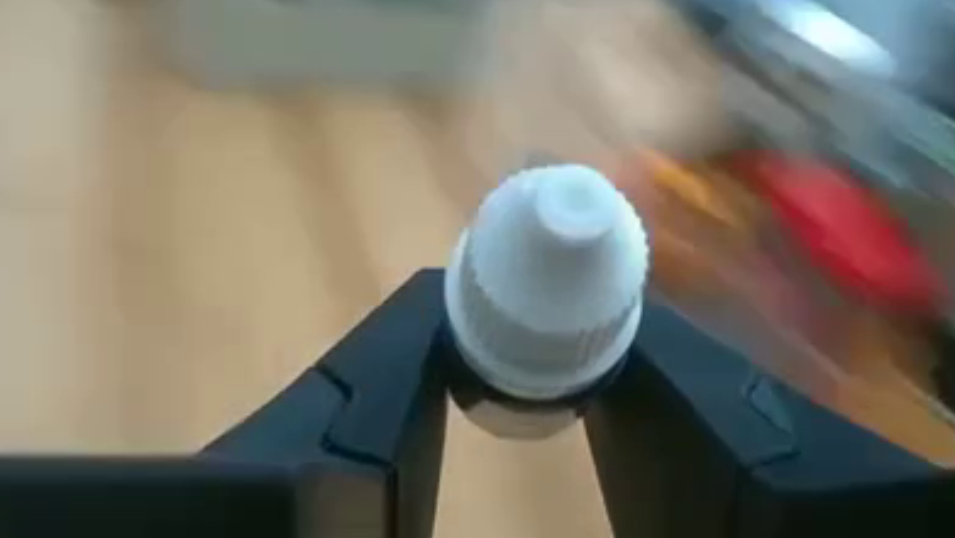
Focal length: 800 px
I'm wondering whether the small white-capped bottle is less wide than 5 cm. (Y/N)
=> Y.
